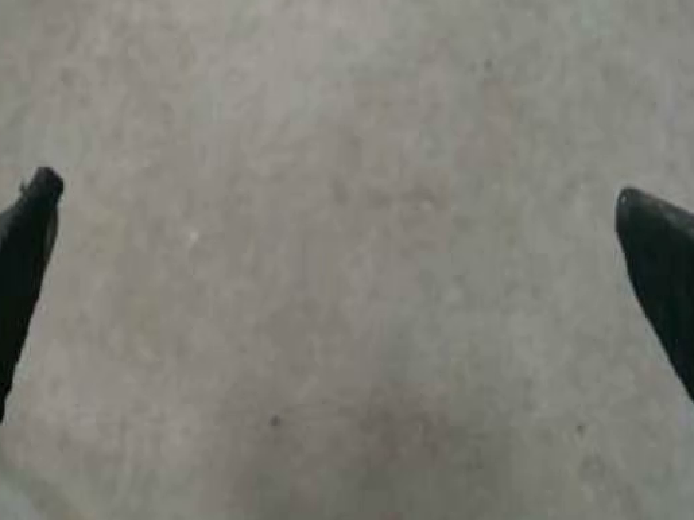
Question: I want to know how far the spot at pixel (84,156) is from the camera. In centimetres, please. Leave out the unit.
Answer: 31.6

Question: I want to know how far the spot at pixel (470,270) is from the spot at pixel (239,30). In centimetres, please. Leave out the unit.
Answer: 14.9

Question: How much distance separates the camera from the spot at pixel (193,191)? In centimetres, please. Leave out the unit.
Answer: 32.0

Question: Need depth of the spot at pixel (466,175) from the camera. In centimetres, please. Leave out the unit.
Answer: 33.6

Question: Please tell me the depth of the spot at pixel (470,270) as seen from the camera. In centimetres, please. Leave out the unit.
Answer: 33.1

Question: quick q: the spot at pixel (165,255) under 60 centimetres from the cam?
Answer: yes

